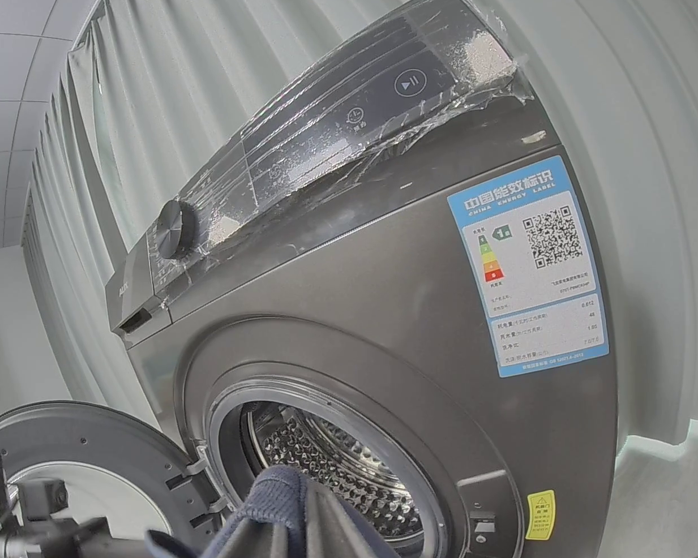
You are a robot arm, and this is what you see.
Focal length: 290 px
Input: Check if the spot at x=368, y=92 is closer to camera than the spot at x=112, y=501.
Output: Yep.
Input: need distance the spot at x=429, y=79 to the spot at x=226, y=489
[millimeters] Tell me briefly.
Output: distance from the spot at x=429, y=79 to the spot at x=226, y=489 is roughly 517mm
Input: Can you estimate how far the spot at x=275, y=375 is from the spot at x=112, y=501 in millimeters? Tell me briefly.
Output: The spot at x=112, y=501 and the spot at x=275, y=375 sit about 330mm from each other.
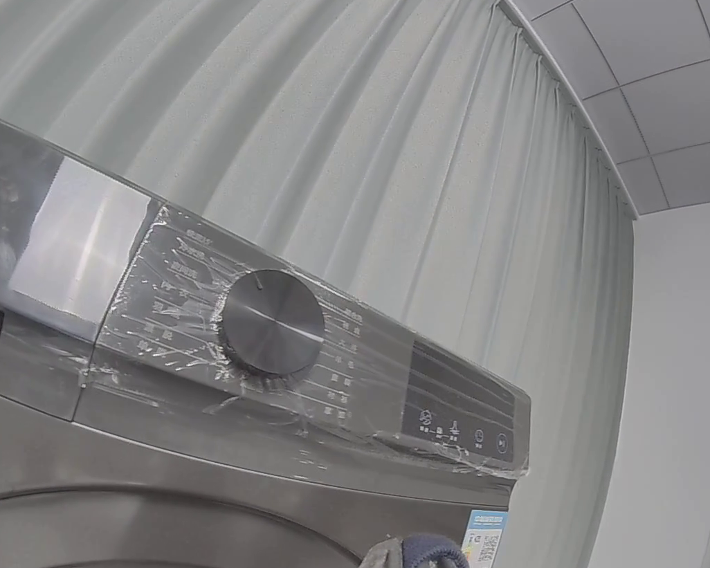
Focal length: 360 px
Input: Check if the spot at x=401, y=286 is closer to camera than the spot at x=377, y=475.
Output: Nope.
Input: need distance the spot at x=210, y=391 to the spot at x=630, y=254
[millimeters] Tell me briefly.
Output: distance from the spot at x=210, y=391 to the spot at x=630, y=254 is roughly 2971mm
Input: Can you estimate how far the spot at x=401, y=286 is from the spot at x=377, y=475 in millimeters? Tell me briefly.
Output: The spot at x=377, y=475 and the spot at x=401, y=286 sit about 787mm from each other.
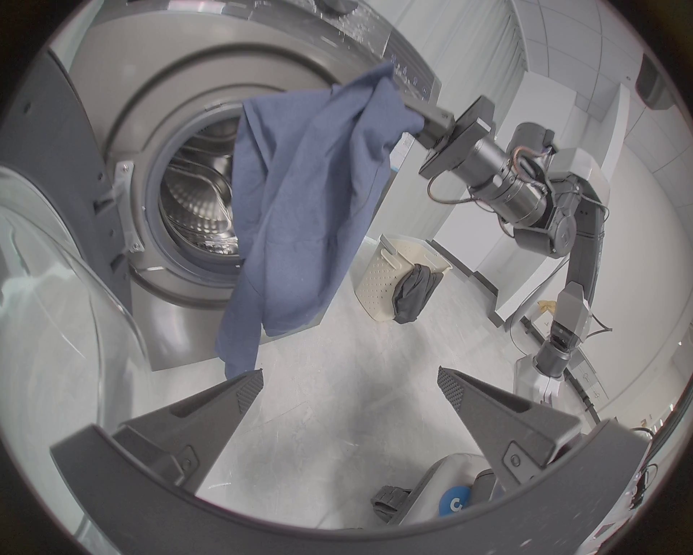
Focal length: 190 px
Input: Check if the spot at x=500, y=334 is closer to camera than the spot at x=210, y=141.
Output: Nope.
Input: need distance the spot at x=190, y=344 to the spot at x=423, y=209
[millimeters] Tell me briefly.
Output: distance from the spot at x=190, y=344 to the spot at x=423, y=209 is roughly 1995mm
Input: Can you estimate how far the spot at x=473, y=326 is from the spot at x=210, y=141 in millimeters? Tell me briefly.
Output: The spot at x=210, y=141 and the spot at x=473, y=326 sit about 1751mm from each other.
